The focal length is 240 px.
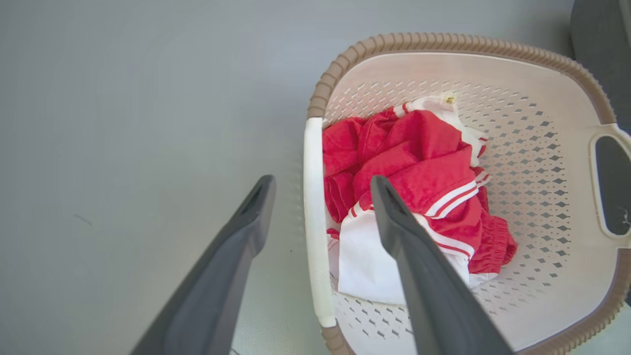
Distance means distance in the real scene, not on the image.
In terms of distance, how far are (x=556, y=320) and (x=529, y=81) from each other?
0.668 feet

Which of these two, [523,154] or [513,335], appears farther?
[523,154]

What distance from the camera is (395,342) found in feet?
0.58

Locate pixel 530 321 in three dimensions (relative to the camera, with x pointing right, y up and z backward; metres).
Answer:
(0.179, -0.126, -0.188)

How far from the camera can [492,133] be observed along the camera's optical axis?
0.26m

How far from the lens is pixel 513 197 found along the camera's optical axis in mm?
263

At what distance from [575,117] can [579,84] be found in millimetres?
30

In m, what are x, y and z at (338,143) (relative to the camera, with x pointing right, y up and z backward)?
(0.024, 0.025, -0.233)

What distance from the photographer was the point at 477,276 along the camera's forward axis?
0.23 m

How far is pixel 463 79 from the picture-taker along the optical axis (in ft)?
0.67

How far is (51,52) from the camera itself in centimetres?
20.9

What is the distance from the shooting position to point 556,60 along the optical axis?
0.595 ft

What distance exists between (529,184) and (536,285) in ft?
0.33

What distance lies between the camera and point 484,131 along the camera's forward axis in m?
0.27

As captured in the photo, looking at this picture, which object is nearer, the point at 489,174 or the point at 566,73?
the point at 566,73

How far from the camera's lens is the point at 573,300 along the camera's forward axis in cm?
19.1

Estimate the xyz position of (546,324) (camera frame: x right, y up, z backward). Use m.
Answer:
(0.189, -0.126, -0.183)

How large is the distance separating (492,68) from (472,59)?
2.8 cm

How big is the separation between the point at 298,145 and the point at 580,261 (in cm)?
28.7

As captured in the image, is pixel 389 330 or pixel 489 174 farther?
pixel 489 174

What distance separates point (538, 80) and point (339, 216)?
0.706 feet
